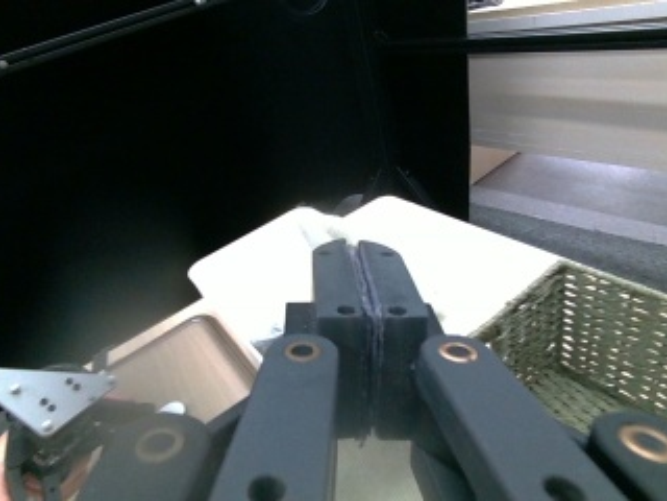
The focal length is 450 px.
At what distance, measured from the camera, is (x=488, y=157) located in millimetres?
2040

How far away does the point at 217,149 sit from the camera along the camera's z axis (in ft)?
4.63

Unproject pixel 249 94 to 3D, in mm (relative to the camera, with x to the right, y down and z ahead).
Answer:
(-267, -491, 1414)

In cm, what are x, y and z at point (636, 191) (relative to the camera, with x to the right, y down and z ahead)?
(110.3, -21.7, 169.0)

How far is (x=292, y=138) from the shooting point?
1.56m

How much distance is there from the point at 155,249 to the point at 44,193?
13.68 inches

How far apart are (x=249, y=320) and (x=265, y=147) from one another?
3.451ft

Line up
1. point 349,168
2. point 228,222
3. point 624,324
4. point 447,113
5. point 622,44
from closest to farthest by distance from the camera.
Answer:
point 624,324 → point 622,44 → point 447,113 → point 228,222 → point 349,168

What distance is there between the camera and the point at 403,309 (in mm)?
83

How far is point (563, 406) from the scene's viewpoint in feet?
1.28

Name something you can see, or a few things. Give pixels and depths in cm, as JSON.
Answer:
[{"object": "basket", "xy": [640, 335], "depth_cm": 34.6}]

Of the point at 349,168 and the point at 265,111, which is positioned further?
the point at 349,168

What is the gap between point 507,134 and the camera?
5.525ft

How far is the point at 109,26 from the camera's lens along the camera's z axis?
111.7 cm

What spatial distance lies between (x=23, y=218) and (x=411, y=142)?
122.0 cm

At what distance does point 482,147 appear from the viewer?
5.926 feet

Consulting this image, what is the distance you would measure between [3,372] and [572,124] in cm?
161.3
